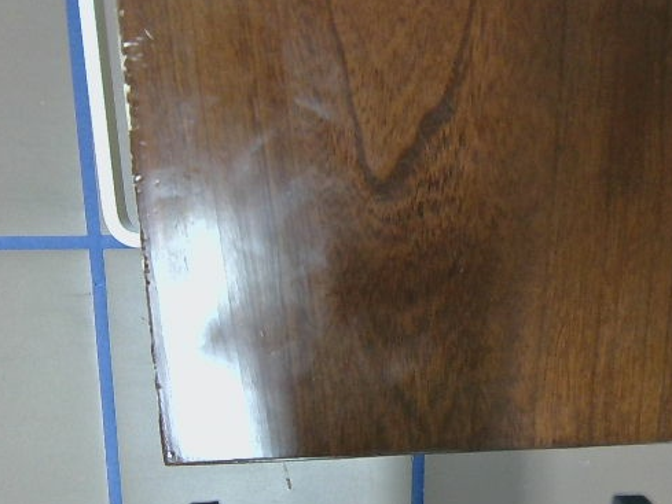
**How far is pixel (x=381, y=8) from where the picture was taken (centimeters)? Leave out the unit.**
24.8

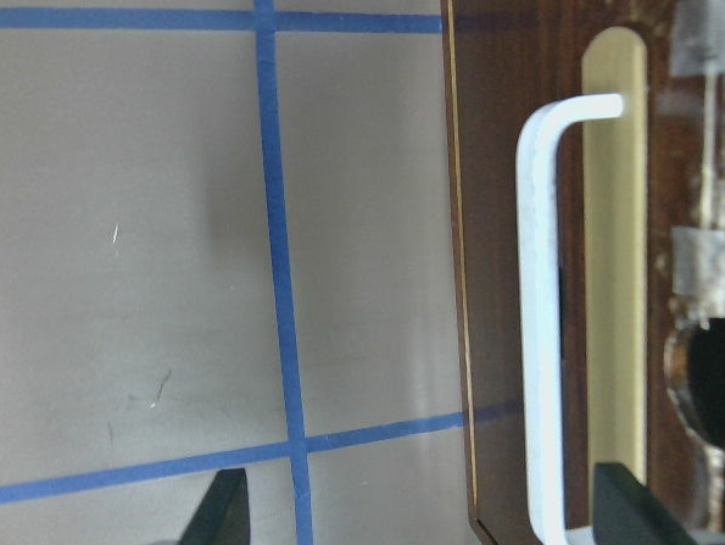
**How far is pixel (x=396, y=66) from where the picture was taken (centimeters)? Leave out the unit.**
31.8

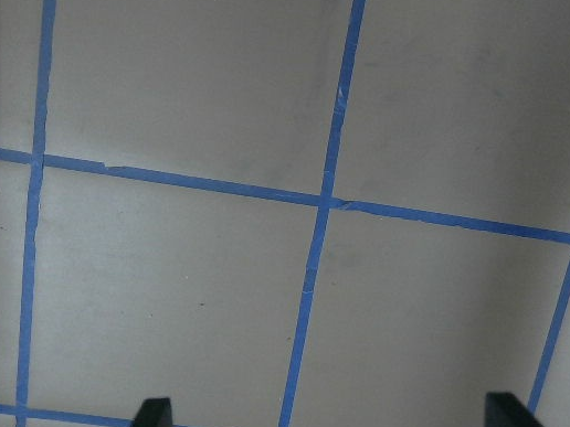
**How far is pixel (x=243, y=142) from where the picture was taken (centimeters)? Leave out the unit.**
44.0

